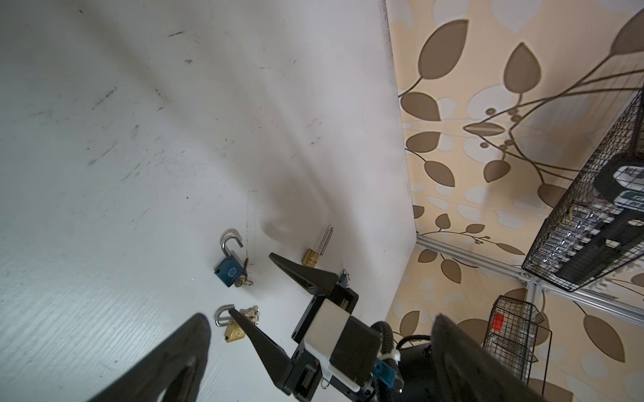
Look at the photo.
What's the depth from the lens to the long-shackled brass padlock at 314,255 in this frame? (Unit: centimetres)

Along the camera's viewing axis, the long-shackled brass padlock at 314,255 is 37.0 centimetres out.

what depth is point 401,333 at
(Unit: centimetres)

In camera coordinates, point 401,333 has a depth of 88.8 centimetres.

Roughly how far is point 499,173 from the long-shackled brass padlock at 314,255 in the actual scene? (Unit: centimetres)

As the crow flies, point 499,173 to the long-shackled brass padlock at 314,255 is 52.5 centimetres.

